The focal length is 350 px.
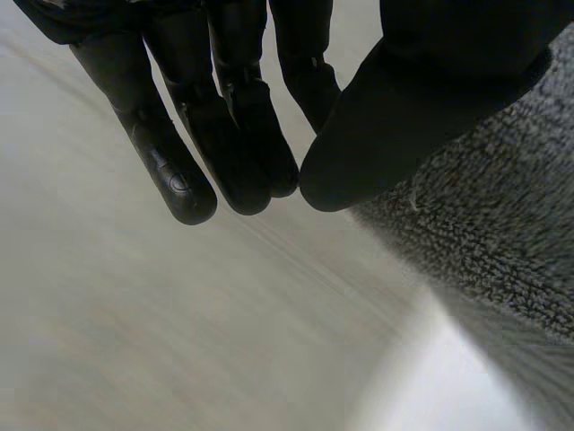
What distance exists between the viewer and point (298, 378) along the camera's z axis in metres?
0.570

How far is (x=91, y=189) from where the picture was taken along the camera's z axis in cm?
53.5

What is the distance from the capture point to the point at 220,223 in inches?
22.62

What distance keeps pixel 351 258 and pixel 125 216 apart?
1.242 feet

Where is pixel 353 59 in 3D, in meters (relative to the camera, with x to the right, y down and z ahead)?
(0.129, -0.310, 0.685)

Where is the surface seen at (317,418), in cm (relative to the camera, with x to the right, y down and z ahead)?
(4.9, 32.4, 56.6)

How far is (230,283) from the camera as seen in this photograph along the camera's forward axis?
0.565 m

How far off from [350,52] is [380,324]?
1.682 ft

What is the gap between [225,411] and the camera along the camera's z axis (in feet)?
1.757

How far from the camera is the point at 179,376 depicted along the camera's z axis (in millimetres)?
527

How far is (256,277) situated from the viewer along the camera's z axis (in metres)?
0.577

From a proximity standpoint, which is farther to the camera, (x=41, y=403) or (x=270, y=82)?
(x=270, y=82)

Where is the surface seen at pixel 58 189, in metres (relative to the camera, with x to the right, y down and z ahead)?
(-0.344, -0.044, 0.524)

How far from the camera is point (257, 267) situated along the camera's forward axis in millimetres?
580

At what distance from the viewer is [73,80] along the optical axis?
0.554 meters

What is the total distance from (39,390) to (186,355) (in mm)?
196

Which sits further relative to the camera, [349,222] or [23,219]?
[349,222]

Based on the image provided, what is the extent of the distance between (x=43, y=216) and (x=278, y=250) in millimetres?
357

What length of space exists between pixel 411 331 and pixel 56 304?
51.4 cm

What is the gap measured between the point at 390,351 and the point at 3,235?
1.923 ft
